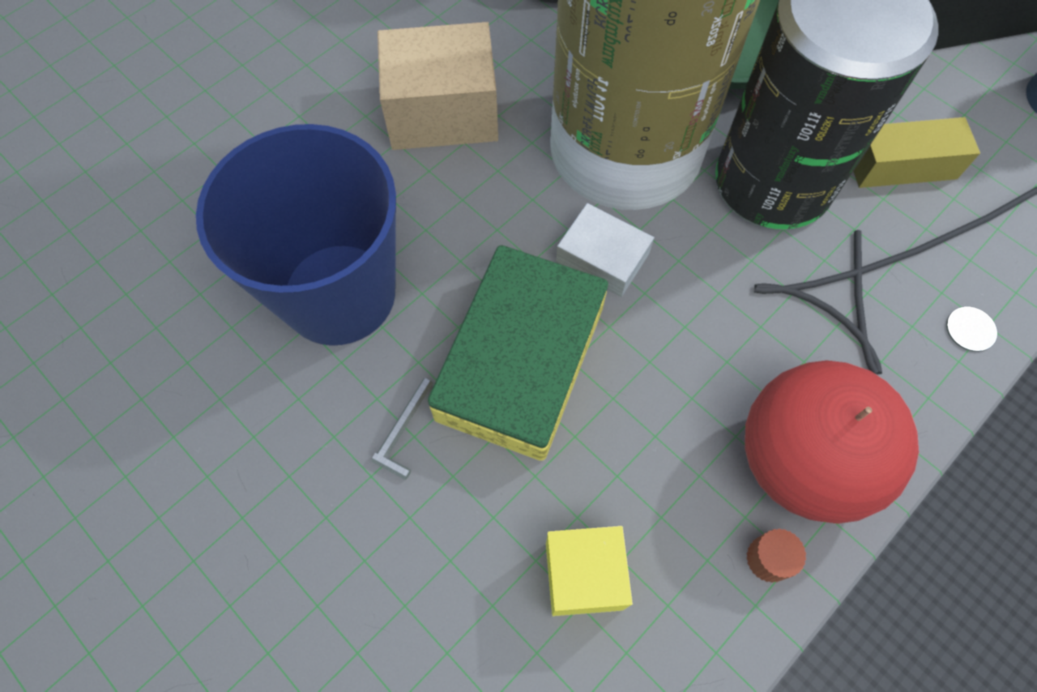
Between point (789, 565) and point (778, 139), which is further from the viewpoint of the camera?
point (778, 139)

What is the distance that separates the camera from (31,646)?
334 mm

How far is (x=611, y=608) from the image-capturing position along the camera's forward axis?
0.325 m

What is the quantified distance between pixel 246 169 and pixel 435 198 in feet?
0.364

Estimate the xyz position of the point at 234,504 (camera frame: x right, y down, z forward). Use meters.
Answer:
(-0.133, 0.074, 0.358)

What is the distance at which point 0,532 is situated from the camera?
354 mm

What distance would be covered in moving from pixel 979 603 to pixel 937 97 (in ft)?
3.034

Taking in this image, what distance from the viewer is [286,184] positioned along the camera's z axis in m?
0.365

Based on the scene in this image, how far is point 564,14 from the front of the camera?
1.104ft

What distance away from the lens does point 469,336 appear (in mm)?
361

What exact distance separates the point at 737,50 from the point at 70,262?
355mm

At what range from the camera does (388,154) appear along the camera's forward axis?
43.8cm

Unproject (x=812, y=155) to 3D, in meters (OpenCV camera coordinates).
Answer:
(0.136, -0.088, 0.355)

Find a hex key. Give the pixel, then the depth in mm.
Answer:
[398,431], 367 mm

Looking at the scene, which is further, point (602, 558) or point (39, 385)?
point (39, 385)

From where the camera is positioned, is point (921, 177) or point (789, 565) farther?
point (921, 177)

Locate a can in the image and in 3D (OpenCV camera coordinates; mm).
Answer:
[818,103], at (128, -103, 326)

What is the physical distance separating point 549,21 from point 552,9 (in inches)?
0.41

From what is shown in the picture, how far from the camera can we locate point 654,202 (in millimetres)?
420
